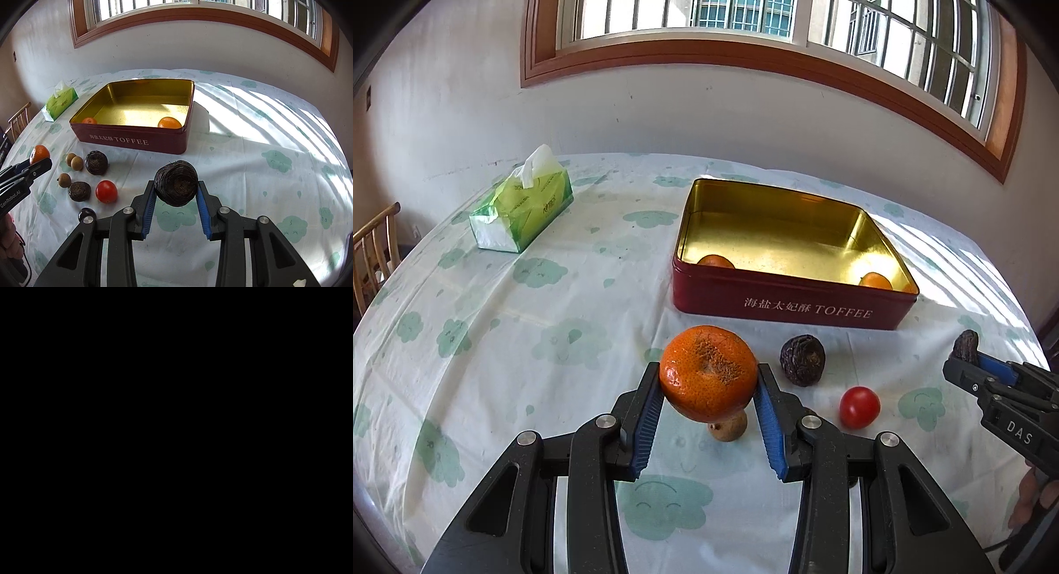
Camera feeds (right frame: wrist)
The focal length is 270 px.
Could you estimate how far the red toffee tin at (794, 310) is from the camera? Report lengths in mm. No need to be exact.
218 millimeters
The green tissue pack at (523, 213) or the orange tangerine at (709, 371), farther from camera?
The green tissue pack
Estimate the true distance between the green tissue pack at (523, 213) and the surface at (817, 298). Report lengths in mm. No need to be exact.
323 millimeters
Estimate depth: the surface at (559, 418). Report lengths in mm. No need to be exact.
153 millimeters
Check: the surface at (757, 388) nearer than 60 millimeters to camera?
No
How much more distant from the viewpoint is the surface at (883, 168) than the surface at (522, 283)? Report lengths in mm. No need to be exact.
317 millimeters
